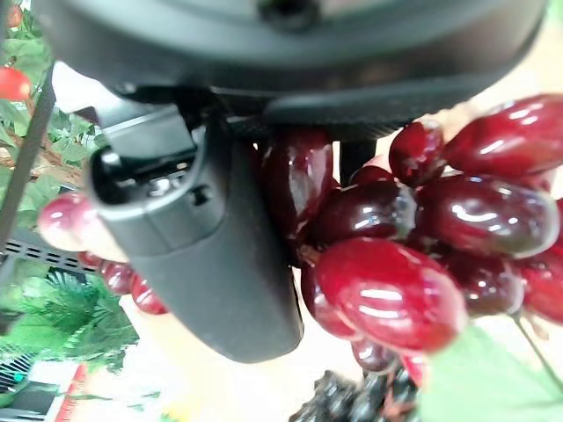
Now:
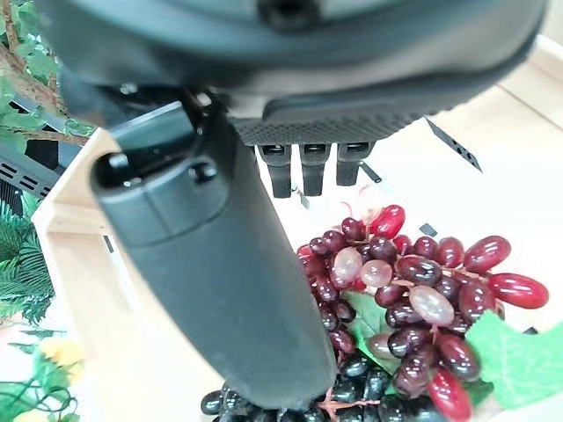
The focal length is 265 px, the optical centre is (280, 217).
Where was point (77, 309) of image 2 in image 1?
[179, 368]
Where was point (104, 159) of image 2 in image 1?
on the gripper
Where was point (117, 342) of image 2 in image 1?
[214, 387]
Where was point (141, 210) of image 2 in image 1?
moved
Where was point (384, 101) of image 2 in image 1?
on the gripper
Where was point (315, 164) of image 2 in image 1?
moved
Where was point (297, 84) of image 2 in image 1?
moved
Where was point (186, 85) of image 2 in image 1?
on the gripper
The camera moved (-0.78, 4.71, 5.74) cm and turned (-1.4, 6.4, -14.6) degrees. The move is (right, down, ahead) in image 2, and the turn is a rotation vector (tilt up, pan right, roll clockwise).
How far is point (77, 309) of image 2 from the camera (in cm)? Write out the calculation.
Same point in image 1: (179, 368)
Lens distortion: small
With the camera's turn undone = (179, 368) rotated by (1.4, -6.4, 14.6) degrees = (109, 333)
Shift in x = 109 - 77 = 32 px
Pixels from centre = 109 - 280 = -171 px
Depth = (focal length * move right - pixels from centre * move ahead) / shift = (265 * (-0.78) - (-171) * 5.74) / 32 = (-206.7 - (-981.54)) / 32 = 774.84 / 32 = 24.2 cm
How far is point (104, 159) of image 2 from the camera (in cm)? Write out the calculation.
Same point in image 1: it moves with the camera, so can't triangulate
Depth by eye: about 5.5 cm
